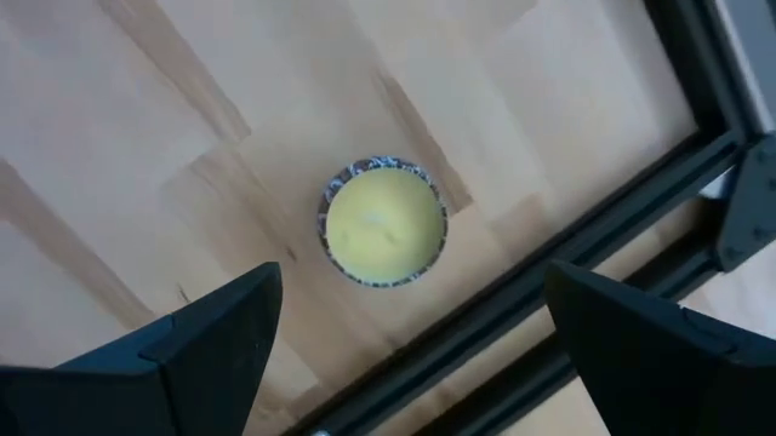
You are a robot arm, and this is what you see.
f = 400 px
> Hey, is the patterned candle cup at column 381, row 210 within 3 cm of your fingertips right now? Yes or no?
no
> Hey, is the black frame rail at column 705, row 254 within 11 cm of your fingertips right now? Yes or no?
no
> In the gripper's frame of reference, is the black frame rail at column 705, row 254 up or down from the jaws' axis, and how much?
down by 4.6 cm
